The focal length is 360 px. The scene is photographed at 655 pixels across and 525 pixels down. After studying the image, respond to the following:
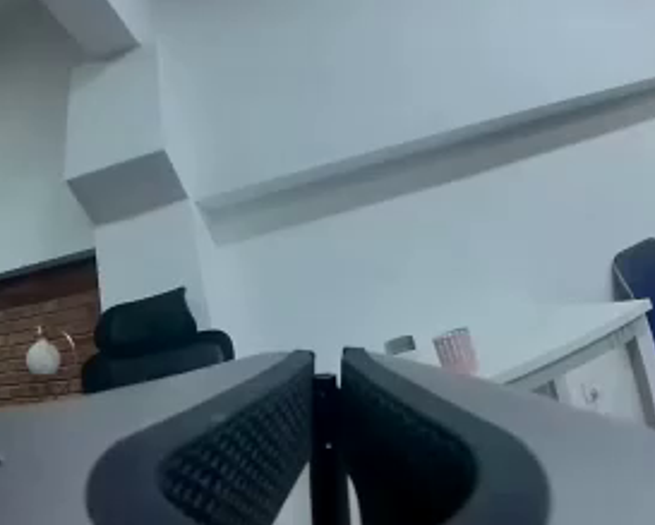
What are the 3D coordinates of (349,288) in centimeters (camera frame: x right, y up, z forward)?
(8.1, -10.2, 139.3)

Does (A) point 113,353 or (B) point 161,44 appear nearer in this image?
(A) point 113,353

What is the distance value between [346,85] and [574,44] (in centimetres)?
116.1

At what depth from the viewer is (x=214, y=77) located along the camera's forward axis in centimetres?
137.2

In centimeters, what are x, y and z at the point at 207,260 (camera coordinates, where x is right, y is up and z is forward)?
(-43.6, 0.0, 130.2)

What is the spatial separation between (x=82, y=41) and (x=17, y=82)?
31.32 inches

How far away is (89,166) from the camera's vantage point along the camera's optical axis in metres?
1.146

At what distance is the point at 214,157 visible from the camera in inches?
51.90

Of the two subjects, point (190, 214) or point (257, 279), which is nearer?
point (190, 214)

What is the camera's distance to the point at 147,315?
1098 millimetres

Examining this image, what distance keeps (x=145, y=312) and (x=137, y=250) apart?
0.277 meters

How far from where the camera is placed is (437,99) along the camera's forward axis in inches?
51.38

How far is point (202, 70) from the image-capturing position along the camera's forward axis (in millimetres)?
1382

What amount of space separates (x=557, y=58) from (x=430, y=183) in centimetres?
86.9

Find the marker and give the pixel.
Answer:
(317, 502)

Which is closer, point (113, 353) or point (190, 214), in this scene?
point (113, 353)

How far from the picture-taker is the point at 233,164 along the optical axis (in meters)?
1.310

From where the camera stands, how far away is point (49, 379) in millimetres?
1376
